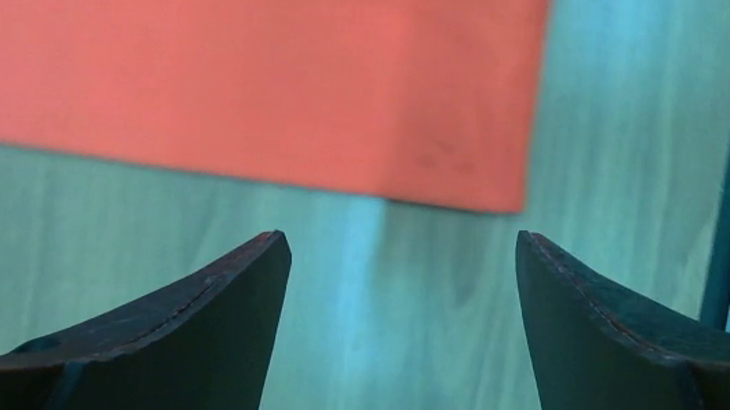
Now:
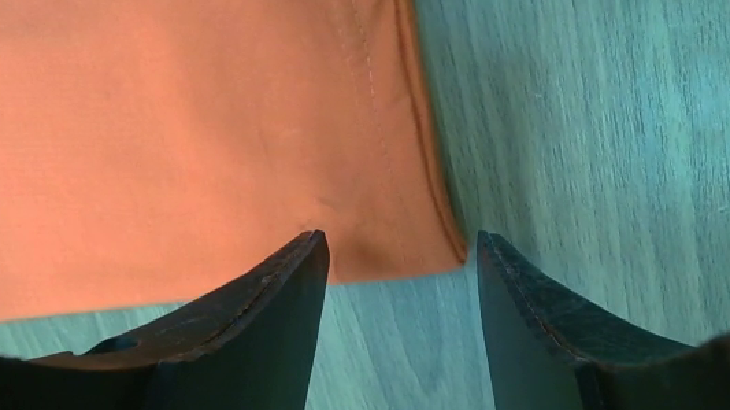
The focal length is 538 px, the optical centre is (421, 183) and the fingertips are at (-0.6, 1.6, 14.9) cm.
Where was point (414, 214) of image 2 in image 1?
[500, 170]
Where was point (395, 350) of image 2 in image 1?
[443, 264]
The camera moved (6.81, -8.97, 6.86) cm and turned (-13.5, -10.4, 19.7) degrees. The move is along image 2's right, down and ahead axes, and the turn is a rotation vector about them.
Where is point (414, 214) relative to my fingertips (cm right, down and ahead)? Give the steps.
In image 1: (500, 170)
Lens distortion: small
With the camera's turn undone = (500, 170) rotated by (13.5, 10.4, -19.7) degrees = (575, -8)
Shift in y = -8 - 214 = -222 px
Pixels from centre = -8 - 183 = -191 px
Depth = (focal length · move down - pixels from centre · move ahead) / shift = (538 · (-8.97) - (-191) · 6.86) / (-222) = (-4825.86 - (-1310.26)) / (-222) = -3515.6 / (-222) = 15.8 cm
Right of the camera = (x - centre x) · depth / focal length = (414 - 421) · 15.8 / 538 = -0.2 cm
Down from the camera = (y - centre y) · depth / focal length = (214 - 183) · 15.8 / 538 = 0.9 cm
Offset = (right, down, depth) - fingertips = (-0.2, 0.9, 15.8) - (-0.6, 1.6, 14.9) = (0.4, -0.7, 0.9) cm
If I closed now, would that point be between the fingertips? maybe
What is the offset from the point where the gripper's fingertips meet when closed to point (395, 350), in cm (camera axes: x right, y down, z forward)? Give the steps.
In image 1: (443, 264)
Lens distortion: small
With the camera's turn undone = (443, 264) rotated by (13.5, 10.4, -19.7) degrees = (546, 110)
Shift in y = 110 - 350 = -240 px
Pixels from centre = 110 - 183 = -73 px
Depth = (focal length · move down - pixels from centre · move ahead) / shift = (538 · (-8.97) - (-73) · 6.86) / (-240) = (-4825.86 - (-500.78)) / (-240) = -4325.08 / (-240) = 18.0 cm
Right of the camera = (x - centre x) · depth / focal length = (395 - 421) · 18.0 / 538 = -0.9 cm
Down from the camera = (y - centre y) · depth / focal length = (350 - 183) · 18.0 / 538 = 5.6 cm
Offset = (right, down, depth) - fingertips = (-0.9, 5.6, 18.0) - (-0.6, 1.6, 14.9) = (-0.3, 4.0, 3.1) cm
If I closed now, would that point be between the fingertips? no
